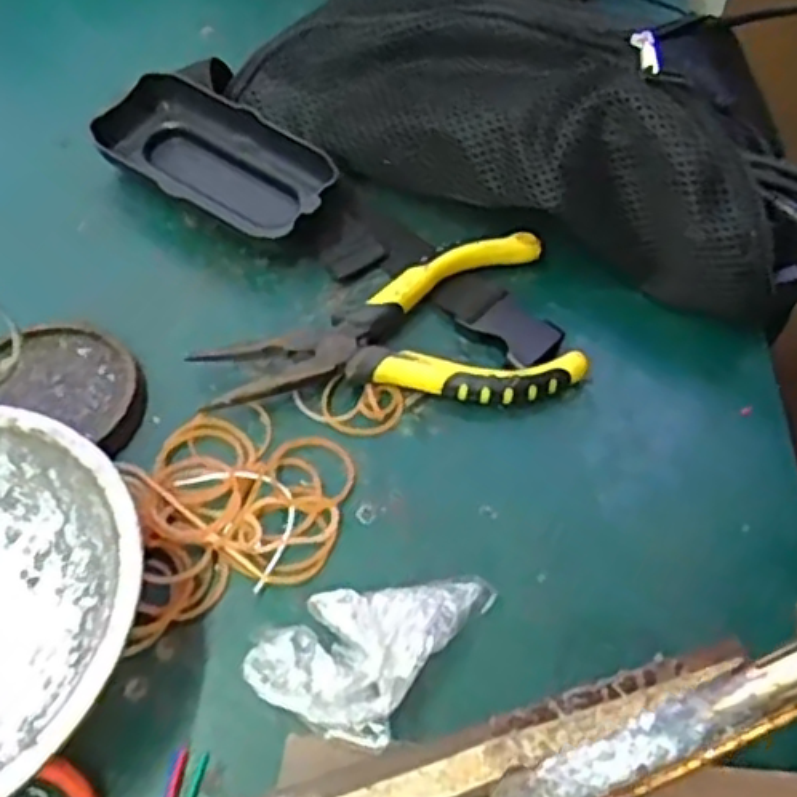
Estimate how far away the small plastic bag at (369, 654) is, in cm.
29.1
